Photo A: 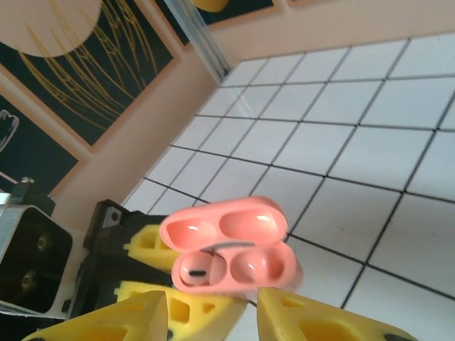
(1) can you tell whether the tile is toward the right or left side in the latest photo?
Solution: right
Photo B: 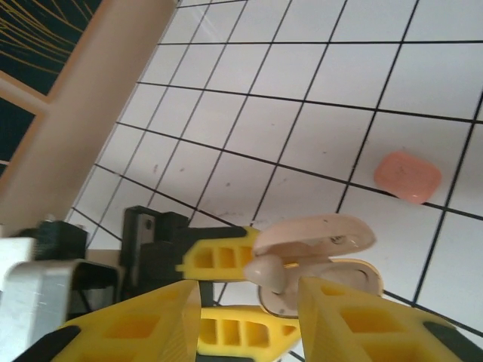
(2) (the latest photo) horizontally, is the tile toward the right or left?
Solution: right
